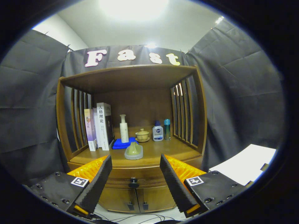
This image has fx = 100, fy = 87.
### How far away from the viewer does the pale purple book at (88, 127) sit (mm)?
406 millimetres

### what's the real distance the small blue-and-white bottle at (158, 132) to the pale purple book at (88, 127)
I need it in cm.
36.8 centimetres

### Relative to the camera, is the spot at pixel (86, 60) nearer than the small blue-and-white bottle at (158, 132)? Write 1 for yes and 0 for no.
0

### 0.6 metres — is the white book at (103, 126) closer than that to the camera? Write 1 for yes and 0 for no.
1

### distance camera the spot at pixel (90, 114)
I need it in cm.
41.7 centimetres

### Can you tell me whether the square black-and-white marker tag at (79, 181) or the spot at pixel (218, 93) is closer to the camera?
the square black-and-white marker tag at (79, 181)

